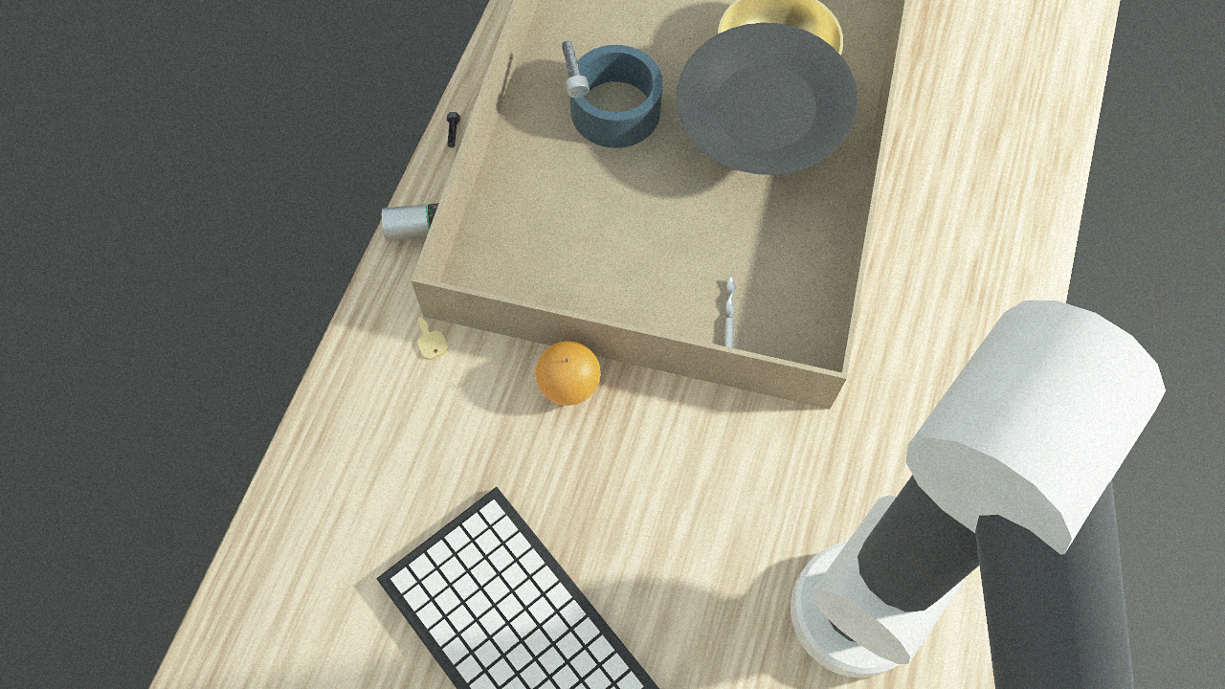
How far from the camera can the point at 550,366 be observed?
956 mm

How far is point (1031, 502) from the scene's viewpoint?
0.47 metres

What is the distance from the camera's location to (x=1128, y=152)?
1.93 meters

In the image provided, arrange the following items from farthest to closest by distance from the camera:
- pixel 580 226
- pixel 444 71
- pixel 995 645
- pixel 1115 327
1. pixel 444 71
2. pixel 580 226
3. pixel 995 645
4. pixel 1115 327

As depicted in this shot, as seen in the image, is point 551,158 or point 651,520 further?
point 551,158

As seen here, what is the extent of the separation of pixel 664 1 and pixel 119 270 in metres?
1.12

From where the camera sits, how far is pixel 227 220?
1.85 m

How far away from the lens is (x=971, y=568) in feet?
2.10

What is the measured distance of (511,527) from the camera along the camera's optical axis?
0.93 m

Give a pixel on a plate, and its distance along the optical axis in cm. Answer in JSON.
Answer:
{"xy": [767, 99], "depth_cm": 107.8}

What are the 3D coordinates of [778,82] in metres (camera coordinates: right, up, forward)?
(0.170, 0.267, 1.084)

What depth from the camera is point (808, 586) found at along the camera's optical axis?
2.934 ft

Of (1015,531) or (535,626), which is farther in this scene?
(535,626)

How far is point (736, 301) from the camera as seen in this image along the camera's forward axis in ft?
3.41

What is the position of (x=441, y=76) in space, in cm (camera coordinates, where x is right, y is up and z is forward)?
(-32.0, 50.3, 198.7)

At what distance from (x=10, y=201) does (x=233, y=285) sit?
447 millimetres

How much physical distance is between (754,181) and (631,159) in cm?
13.0

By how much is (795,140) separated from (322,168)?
110.2cm
